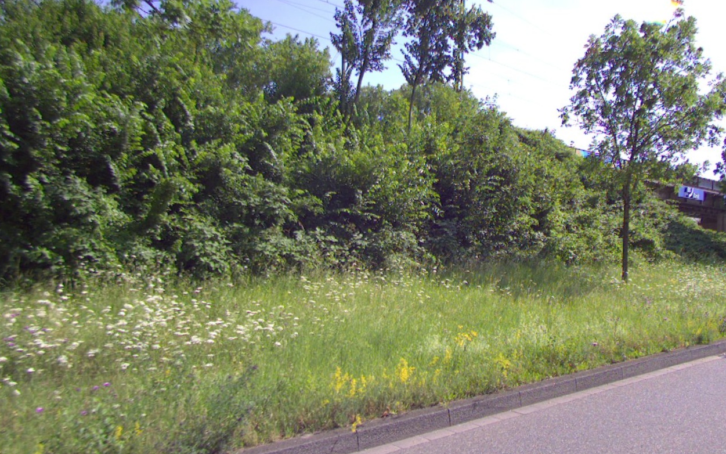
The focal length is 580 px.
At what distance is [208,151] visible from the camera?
1114 cm

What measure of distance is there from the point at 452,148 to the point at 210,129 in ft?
23.3

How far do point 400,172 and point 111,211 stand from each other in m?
6.89

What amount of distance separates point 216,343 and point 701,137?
15541 mm

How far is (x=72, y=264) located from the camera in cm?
904

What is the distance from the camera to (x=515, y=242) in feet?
56.7

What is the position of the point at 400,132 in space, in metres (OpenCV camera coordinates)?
(1.03, -2.43, 15.51)

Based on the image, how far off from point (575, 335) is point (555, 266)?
984 centimetres

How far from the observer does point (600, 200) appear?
2415cm

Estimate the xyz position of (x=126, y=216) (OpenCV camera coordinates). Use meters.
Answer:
(-4.10, -0.17, 10.25)

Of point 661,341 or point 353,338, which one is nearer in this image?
point 353,338

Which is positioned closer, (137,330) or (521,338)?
(137,330)

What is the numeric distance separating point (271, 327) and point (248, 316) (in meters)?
1.00

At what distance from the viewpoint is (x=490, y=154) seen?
1658 cm

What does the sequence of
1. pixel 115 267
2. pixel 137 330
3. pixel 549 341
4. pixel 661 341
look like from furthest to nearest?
pixel 115 267 > pixel 661 341 > pixel 549 341 > pixel 137 330

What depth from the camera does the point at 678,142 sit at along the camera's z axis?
17.2 m

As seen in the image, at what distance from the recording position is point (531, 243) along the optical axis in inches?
730

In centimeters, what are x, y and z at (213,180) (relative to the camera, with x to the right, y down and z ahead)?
(-293, -86, 1150)

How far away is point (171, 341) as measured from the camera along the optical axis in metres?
5.77

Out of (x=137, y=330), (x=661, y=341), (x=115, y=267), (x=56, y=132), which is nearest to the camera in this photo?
(x=137, y=330)

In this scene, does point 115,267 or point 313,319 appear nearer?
point 313,319

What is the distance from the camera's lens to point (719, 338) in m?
8.72

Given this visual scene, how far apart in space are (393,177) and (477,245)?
360cm
